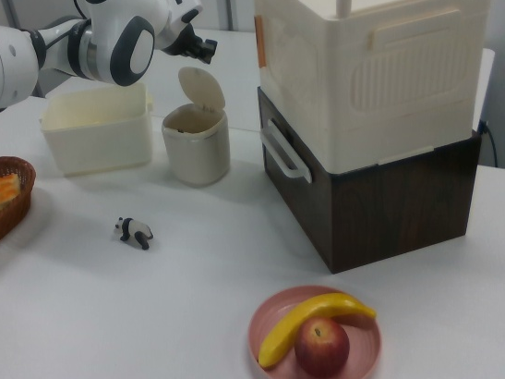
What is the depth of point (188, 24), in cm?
102.6
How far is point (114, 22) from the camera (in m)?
0.860
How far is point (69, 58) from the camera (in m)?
0.911
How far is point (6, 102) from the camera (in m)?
0.708
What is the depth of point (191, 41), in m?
1.036
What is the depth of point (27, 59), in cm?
70.7
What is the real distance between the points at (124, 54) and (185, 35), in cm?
18.1
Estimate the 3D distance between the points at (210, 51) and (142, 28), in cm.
21.0
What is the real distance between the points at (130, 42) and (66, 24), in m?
0.133
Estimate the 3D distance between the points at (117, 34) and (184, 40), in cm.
18.1
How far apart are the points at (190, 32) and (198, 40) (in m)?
0.031
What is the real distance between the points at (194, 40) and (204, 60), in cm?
10.8
